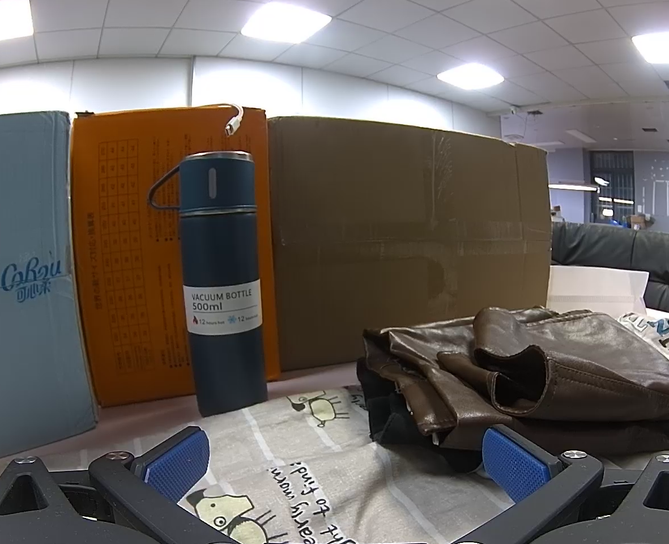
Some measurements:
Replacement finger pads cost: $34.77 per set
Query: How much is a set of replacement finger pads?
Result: $34.77 per set
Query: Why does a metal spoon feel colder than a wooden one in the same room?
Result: Metal conducts heat away from your hand faster than wood does.
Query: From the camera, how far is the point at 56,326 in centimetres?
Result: around 27.6 centimeters
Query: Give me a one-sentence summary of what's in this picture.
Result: A gripper faces a dark blue bottle and a folded brown leather-like item on a printed cloth, with large boxes lined up behind them in an indoor room.
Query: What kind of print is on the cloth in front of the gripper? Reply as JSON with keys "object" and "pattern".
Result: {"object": "cloth", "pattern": "cartoon animals, lettering and pale lines"}
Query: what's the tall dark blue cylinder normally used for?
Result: keeping drinks hot or cold
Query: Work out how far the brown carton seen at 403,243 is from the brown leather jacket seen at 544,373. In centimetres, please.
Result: around 27.1 centimeters
